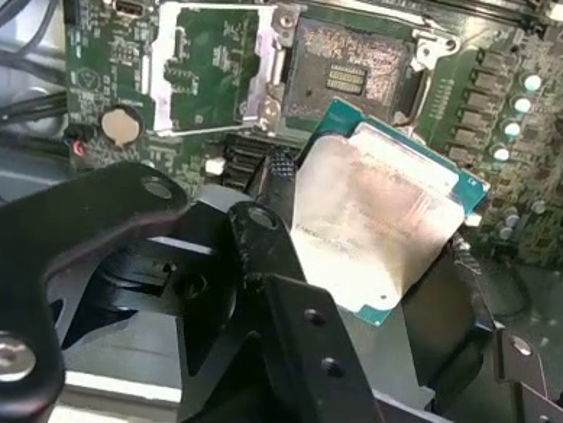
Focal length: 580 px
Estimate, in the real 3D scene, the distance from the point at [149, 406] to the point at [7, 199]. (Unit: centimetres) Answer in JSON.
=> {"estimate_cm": 16.0}
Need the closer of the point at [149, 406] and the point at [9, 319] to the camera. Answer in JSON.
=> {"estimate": "point at [9, 319]"}
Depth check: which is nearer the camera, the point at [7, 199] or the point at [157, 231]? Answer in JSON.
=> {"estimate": "point at [157, 231]"}
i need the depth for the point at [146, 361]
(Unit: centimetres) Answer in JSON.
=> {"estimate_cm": 23.0}
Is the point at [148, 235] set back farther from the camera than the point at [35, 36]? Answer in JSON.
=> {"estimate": false}
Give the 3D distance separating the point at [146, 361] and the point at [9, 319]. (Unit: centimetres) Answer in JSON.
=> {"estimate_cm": 17.3}
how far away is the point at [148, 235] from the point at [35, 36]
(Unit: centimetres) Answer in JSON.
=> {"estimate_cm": 25.8}
